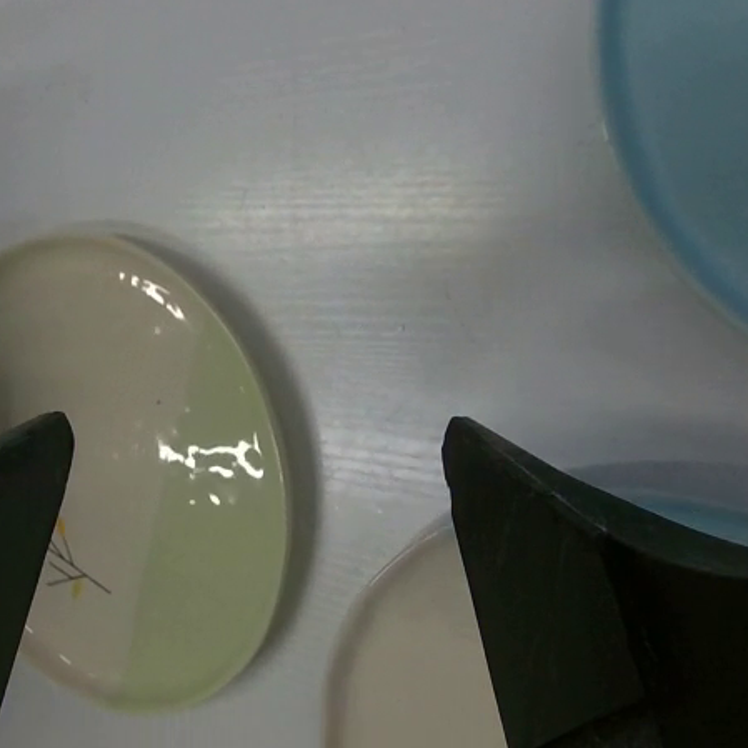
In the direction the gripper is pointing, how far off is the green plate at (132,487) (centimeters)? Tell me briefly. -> The approach depth from the fingertips to the green plate at (132,487) is about 5.1 centimeters.
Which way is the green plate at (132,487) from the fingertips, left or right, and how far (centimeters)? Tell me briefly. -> Laterally, the green plate at (132,487) lies away from the gripper tips by 5.7 centimeters left.
